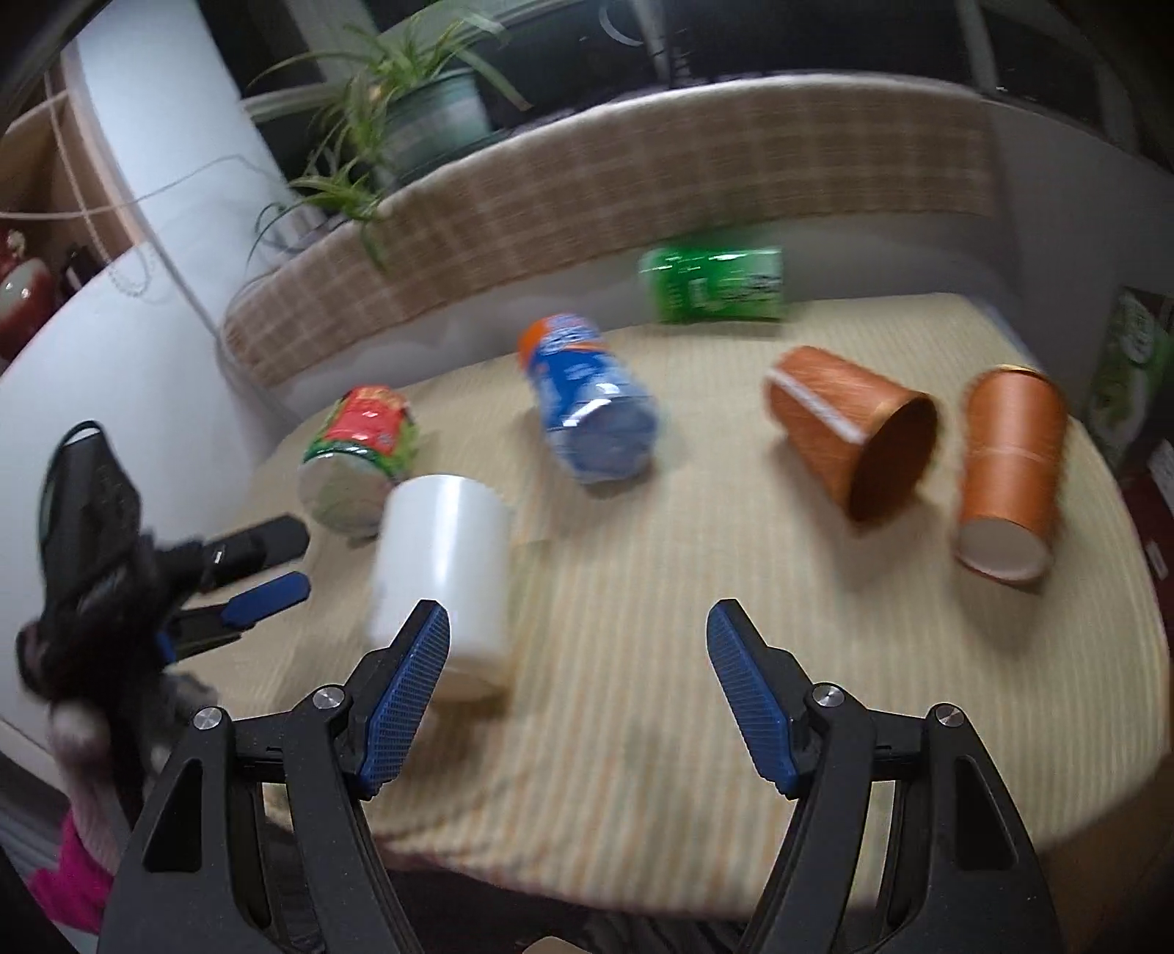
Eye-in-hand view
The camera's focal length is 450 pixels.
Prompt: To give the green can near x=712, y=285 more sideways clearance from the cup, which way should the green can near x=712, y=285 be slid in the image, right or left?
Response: Right.

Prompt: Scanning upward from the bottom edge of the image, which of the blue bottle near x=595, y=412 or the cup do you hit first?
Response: The cup.

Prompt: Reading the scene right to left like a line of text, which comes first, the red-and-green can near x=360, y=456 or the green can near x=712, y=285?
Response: The green can.

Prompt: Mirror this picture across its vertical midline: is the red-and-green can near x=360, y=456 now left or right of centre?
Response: Right.

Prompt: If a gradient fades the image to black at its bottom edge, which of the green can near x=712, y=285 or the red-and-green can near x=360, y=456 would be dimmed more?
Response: The red-and-green can.

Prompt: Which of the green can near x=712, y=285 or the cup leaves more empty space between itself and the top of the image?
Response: The cup.

